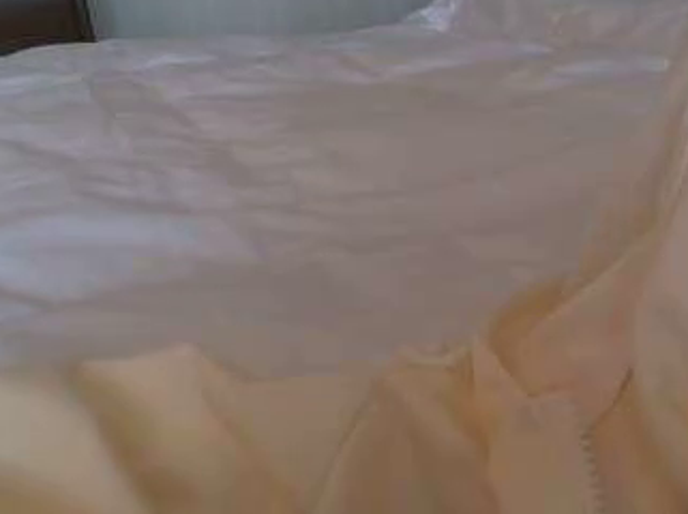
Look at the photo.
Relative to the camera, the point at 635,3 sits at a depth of 114.3 cm.
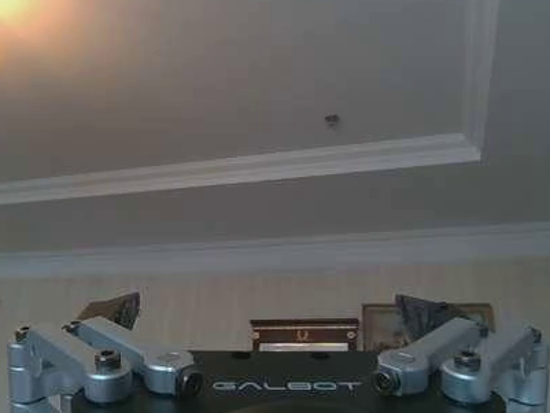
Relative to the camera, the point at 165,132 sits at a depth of 302.0 cm.
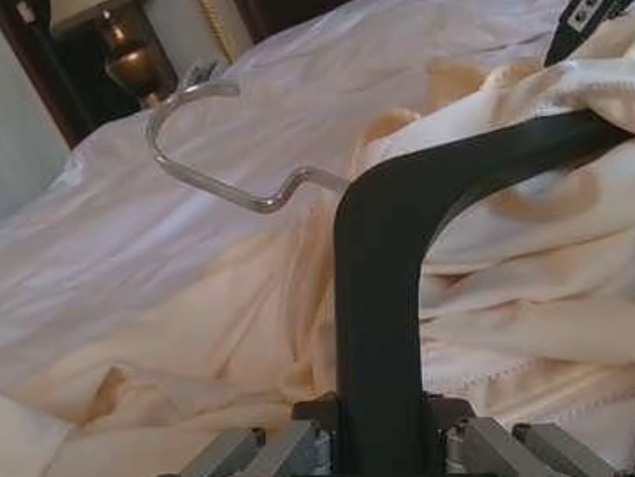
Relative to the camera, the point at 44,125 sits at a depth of 381.6 cm.
